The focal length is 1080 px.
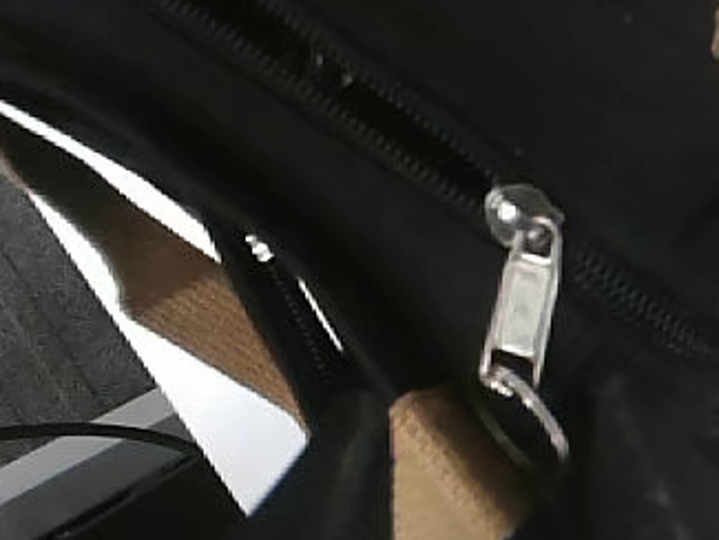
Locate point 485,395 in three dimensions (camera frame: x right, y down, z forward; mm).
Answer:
(20, 20, 171)

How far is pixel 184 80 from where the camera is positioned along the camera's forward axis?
0.593 feet

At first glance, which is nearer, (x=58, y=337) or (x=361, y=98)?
(x=361, y=98)

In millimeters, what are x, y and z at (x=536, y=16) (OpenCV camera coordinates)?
(27, -39, 165)

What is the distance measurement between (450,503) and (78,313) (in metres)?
1.175

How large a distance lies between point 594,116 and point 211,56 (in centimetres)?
6.1

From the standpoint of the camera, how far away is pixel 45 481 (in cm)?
83.1

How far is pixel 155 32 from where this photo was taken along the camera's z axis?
7.01 inches

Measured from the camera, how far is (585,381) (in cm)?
16.7

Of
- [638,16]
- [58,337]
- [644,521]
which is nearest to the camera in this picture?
[644,521]

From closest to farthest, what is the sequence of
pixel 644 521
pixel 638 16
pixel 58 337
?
pixel 644 521 → pixel 638 16 → pixel 58 337

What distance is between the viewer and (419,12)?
0.555ft

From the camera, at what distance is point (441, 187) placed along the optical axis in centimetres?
16.6

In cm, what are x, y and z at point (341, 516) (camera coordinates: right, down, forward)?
(-0.1, 2.0, 9.1)

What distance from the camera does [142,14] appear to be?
0.178 m

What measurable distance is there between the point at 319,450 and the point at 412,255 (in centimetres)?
7.4

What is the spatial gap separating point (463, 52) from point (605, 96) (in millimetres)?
23

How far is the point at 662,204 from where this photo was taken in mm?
162

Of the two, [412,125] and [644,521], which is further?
[412,125]

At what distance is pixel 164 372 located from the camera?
16.15 inches

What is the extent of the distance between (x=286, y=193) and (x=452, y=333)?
3.6 cm

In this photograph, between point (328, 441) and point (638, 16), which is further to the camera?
point (638, 16)
